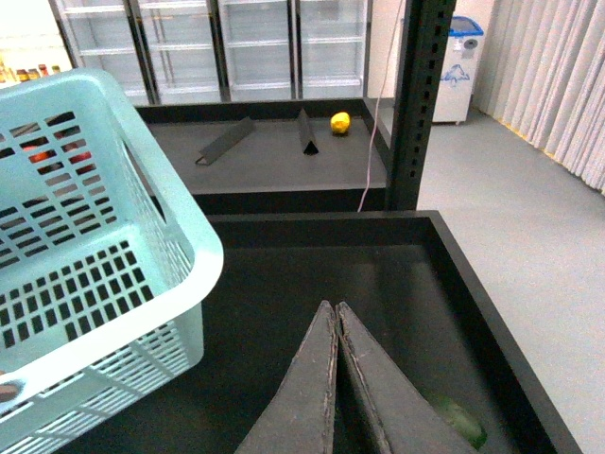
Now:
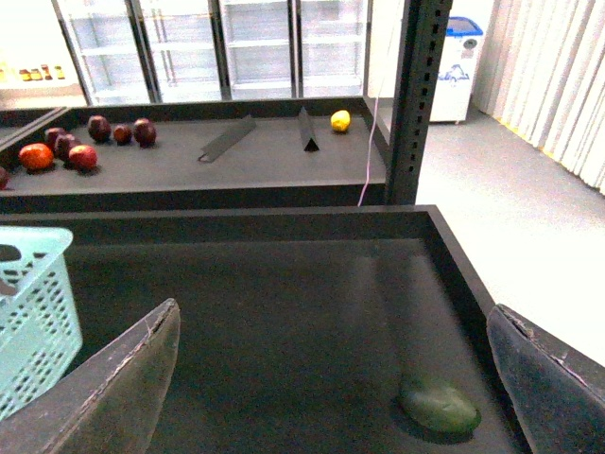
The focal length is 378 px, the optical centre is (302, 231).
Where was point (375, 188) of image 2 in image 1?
[376, 193]
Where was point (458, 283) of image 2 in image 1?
[461, 291]
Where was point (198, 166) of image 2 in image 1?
[195, 170]
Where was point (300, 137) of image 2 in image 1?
[299, 139]
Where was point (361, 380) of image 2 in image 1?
hidden
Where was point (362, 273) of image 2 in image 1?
[363, 281]
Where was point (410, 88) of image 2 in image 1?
[412, 92]
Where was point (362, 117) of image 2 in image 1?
[362, 119]
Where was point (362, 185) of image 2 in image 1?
[362, 190]
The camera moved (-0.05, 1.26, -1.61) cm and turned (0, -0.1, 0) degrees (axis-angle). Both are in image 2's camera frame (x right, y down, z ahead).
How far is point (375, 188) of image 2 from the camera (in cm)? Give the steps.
In image 1: (376, 193)
Lens distortion: small
Corrected for the turn = (376, 193) rotated by (0, 0.1, 0) degrees = (377, 193)
Disparity in y = 193 - 188 = 5 px, too small to triangulate
Depth by eye ≈ 86.7 cm
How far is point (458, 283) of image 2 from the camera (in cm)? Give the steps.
In image 1: (461, 291)
Lens distortion: small
Corrected for the turn = (461, 291) rotated by (0, 0.1, 0) degrees = (462, 291)
Disparity in y = 291 - 283 = 8 px, too small to triangulate
Depth by eye ≈ 63.7 cm
